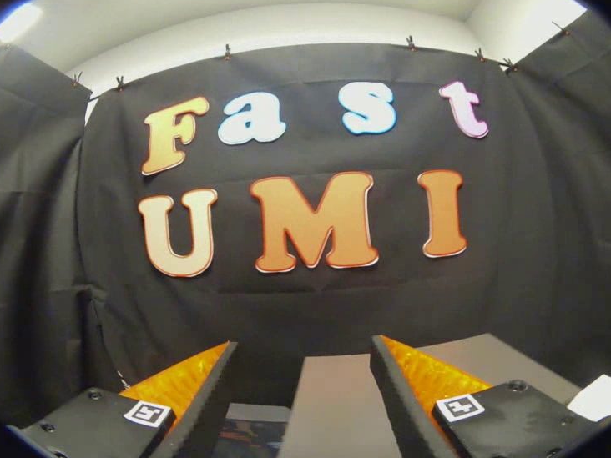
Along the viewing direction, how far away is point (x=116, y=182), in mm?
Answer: 866 millimetres.
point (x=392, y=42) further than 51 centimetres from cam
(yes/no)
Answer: Yes.
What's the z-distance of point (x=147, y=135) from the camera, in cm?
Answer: 88.9 centimetres.
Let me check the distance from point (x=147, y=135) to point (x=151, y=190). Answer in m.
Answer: 0.285 metres.
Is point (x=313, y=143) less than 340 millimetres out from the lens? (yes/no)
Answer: No.
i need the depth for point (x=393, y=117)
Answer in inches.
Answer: 32.3 inches.
